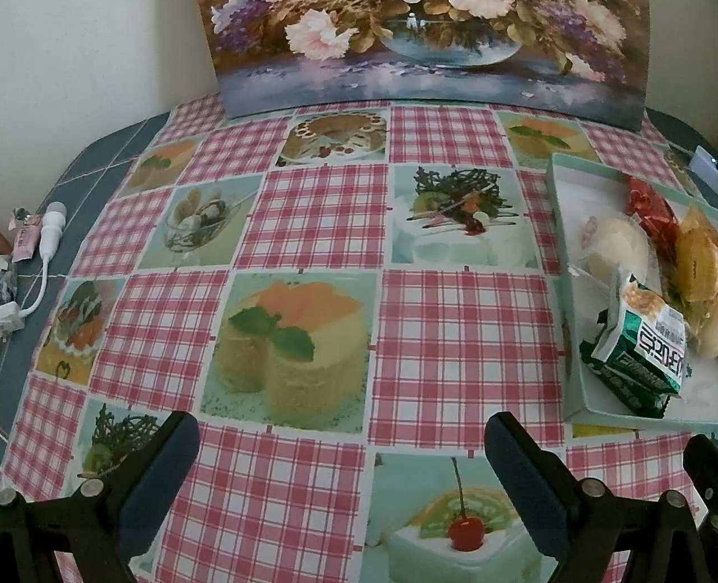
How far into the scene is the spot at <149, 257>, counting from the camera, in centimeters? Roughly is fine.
30 cm.

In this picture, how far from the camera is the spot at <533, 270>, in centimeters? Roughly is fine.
23 cm.

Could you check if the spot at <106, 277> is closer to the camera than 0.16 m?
No.

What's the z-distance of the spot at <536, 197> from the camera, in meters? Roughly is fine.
0.27 m.

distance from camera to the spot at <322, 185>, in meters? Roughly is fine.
0.31 m.

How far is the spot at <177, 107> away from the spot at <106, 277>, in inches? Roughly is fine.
15 in.

